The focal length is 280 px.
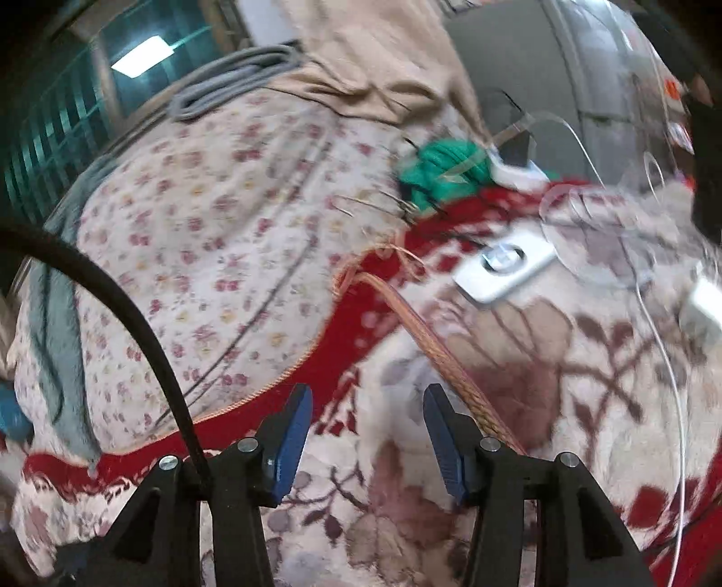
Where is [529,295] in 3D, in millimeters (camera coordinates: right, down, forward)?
(142, -21, 206)

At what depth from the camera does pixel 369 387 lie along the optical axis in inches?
10.78

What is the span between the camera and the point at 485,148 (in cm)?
36.9

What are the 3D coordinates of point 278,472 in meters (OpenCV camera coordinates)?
(-0.023, 0.042, 0.067)

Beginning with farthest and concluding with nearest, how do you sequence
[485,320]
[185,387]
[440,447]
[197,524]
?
[185,387] > [485,320] > [440,447] > [197,524]

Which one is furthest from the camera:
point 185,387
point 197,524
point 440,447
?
point 185,387

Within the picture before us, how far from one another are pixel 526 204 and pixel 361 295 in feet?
0.81

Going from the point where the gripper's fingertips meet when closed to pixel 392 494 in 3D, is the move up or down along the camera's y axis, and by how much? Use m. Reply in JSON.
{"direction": "down", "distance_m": 0.110}

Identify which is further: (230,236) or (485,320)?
(230,236)

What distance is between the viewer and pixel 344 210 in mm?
414

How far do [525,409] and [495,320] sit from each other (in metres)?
0.08

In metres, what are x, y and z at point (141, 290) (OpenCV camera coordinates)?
(-0.428, -0.058, 0.410)

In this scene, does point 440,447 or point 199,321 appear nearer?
point 440,447

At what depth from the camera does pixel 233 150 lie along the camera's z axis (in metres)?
0.37

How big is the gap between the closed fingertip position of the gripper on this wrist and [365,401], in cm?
15.6

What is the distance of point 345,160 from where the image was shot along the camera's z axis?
41.1 cm

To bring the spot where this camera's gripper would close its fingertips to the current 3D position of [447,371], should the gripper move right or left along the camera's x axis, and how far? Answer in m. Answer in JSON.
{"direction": "right", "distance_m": 0.063}

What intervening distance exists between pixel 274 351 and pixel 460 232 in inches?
12.81

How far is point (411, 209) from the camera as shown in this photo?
1.340ft

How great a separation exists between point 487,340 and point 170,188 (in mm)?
536

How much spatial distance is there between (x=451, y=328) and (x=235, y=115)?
19.56 inches

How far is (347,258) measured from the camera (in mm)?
417

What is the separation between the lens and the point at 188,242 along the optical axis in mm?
413

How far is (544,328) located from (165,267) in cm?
56.6

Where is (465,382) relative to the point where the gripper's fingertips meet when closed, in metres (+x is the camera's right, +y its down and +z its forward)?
(0.072, 0.008, 0.057)

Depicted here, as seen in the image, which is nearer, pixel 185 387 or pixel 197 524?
pixel 197 524

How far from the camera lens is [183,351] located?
16.35 inches
